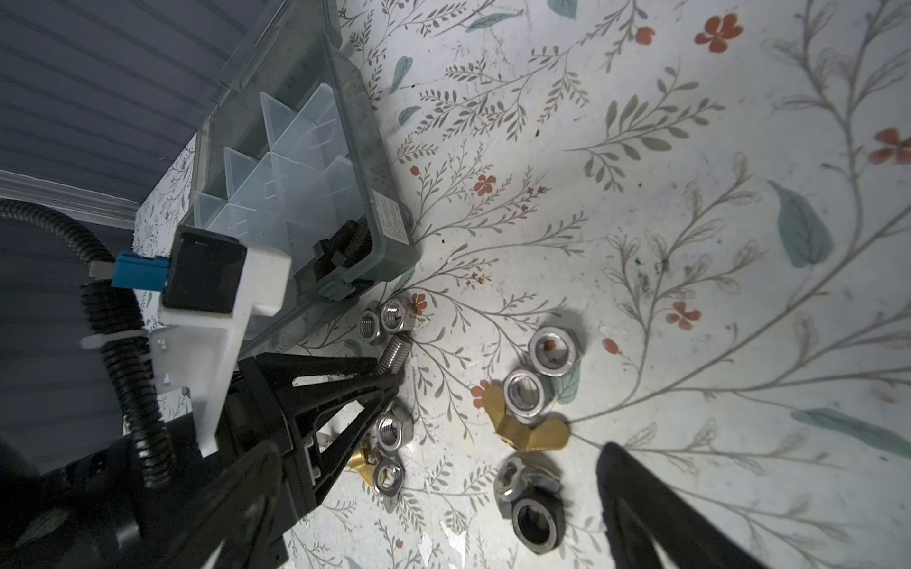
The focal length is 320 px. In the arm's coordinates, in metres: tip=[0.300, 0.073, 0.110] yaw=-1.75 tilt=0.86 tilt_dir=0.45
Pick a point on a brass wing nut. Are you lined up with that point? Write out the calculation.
Brass wing nut: pixel (527, 429)
Where the gripper would land if lowered straight down: (532, 408)
Offset right in the image ≈ -0.003 m
Offset up in the image ≈ -0.010 m
Image right, in the arm's axes = (cos(yaw), sin(yaw)) = (cos(-1.75), sin(-1.75)) = (-0.178, -0.984)
Image up, in the arm's axes = (-sin(yaw), cos(yaw)) = (0.984, -0.178)
Move = offset right * image right + offset up * image up = -0.003 * (-0.178, -0.984) + (-0.010) * (0.984, -0.178) = (-0.009, 0.005) m
New position = tip + move = (0.300, 0.073) + (-0.009, 0.005) = (0.291, 0.078) m
Distance to move = sqrt((-0.009)^2 + 0.005^2) = 0.010 m
Lined up (within 0.02 m)? 0.010 < 0.02, so yes
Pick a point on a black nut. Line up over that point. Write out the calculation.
Black nut: pixel (535, 524)
Where the gripper would land if lowered straight down: (532, 408)
Offset right in the image ≈ -0.003 m
Offset up in the image ≈ -0.052 m
Image right, in the arm's axes = (cos(yaw), sin(yaw)) = (cos(-1.75), sin(-1.75)) = (-0.178, -0.984)
Image up, in the arm's axes = (-sin(yaw), cos(yaw)) = (0.984, -0.178)
Move = offset right * image right + offset up * image up = -0.003 * (-0.178, -0.984) + (-0.052) * (0.984, -0.178) = (-0.051, 0.012) m
New position = tip + move = (0.300, 0.073) + (-0.051, 0.012) = (0.249, 0.085) m
Distance to move = sqrt((-0.051)^2 + 0.012^2) = 0.052 m
Lined up before moving (within 0.02 m)? 0.052 >= 0.02, so no
